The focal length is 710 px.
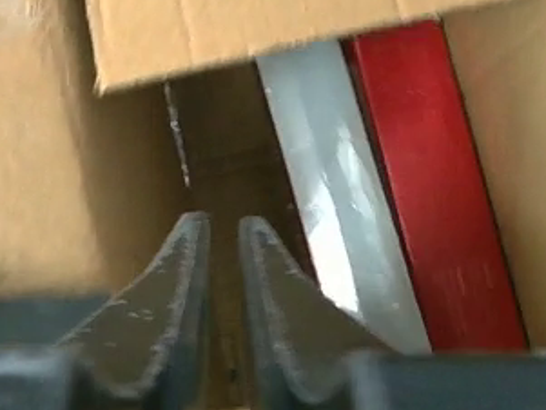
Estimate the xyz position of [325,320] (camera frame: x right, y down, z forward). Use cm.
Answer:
(0.6, 1.4, 9.2)

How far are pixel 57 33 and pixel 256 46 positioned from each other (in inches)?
2.45

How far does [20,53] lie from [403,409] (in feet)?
0.64

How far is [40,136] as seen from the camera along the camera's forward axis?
20.6cm

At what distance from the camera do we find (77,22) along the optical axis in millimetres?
209

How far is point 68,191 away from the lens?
207 millimetres

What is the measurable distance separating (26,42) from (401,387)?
0.638ft

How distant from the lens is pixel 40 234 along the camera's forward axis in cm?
20.6

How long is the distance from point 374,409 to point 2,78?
0.631 ft

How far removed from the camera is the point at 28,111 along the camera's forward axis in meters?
0.21

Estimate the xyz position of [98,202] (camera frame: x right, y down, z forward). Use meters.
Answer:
(-0.053, -0.001, 0.213)

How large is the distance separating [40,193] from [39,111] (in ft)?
0.08

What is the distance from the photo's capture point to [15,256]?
20.5 cm

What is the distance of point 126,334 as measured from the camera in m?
0.09

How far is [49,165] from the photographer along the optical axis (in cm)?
20.6

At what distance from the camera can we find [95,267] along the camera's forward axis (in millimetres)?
207

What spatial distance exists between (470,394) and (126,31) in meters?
0.18

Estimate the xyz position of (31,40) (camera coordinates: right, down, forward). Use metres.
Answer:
(-0.073, -0.049, 0.206)
